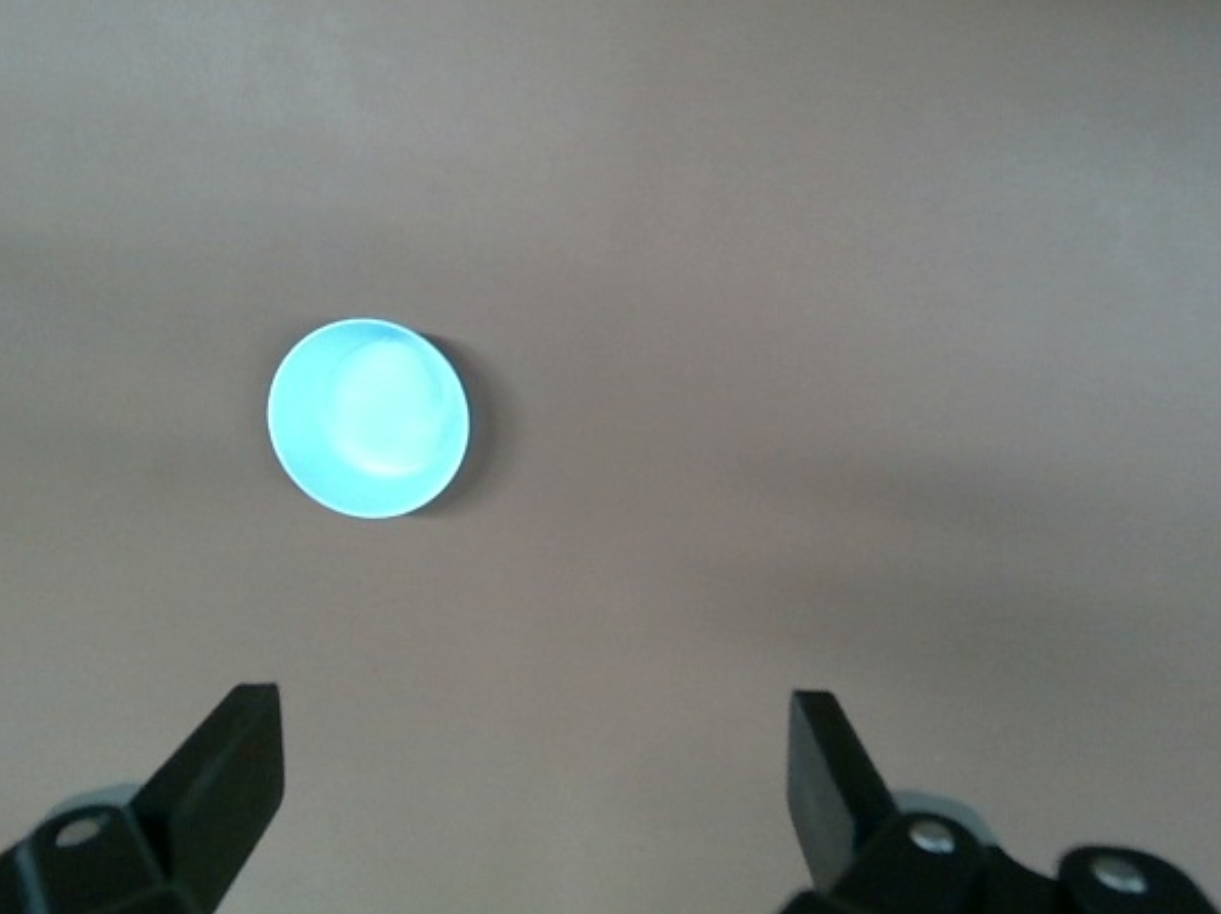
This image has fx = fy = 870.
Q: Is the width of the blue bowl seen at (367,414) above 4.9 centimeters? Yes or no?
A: yes
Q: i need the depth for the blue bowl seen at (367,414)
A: About 0.540 meters.
